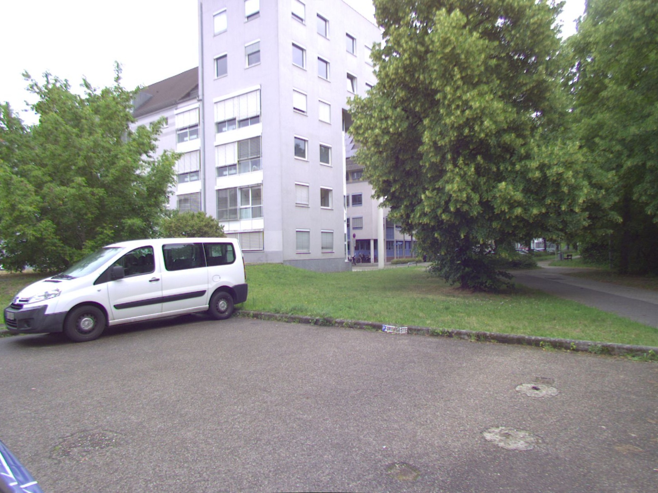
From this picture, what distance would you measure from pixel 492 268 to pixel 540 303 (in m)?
3.22

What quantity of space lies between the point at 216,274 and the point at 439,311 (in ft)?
16.9

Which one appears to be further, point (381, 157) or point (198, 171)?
point (198, 171)

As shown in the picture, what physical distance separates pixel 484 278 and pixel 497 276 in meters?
0.69

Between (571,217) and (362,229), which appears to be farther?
(362,229)

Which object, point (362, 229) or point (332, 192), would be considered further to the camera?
point (362, 229)

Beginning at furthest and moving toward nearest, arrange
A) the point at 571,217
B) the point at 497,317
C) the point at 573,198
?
the point at 571,217 → the point at 573,198 → the point at 497,317

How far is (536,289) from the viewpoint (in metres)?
14.6

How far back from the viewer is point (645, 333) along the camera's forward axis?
21.4 ft

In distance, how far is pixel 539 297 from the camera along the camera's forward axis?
12.0 metres

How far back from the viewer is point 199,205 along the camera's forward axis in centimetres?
3359

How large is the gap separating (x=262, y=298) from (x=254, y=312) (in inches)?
113

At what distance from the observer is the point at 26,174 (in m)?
15.2

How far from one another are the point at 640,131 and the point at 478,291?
6440 millimetres

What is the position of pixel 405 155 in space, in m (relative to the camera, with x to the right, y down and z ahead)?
(2.37, -2.76, 12.87)

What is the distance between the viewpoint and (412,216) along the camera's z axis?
12444 millimetres

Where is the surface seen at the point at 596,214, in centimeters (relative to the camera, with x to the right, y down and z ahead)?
(754, -88, 1177)

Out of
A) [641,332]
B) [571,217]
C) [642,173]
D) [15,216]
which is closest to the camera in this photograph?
[641,332]

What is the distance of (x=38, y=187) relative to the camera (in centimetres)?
1567

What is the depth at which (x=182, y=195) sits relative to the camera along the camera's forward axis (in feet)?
101

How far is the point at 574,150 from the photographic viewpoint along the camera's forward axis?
39.9 ft

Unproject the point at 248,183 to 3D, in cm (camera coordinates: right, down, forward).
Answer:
(-537, -408, 2728)

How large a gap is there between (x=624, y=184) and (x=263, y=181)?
19.1m
